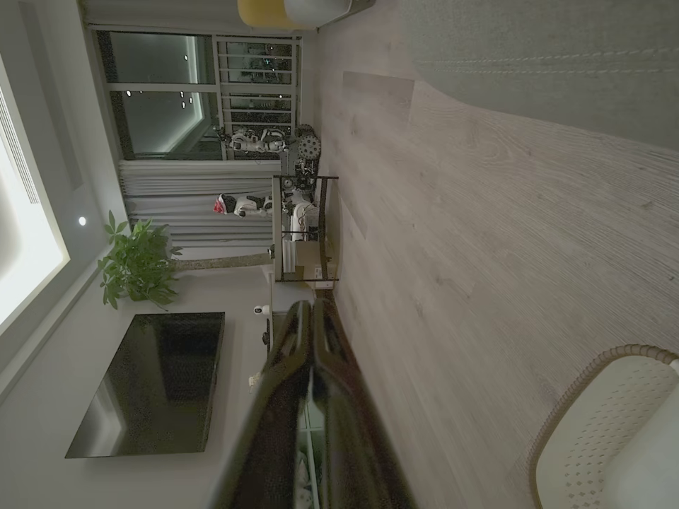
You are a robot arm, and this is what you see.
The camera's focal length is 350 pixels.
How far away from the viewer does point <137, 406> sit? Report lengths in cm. approximately 197.3 centimetres
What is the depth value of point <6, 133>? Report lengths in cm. approximately 258.6 centimetres
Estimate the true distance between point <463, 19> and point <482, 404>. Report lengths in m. approximately 0.803 metres
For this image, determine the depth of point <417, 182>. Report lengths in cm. approximately 117.8 centimetres
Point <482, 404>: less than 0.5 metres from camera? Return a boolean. false
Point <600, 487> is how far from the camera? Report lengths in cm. approximately 47.8 centimetres
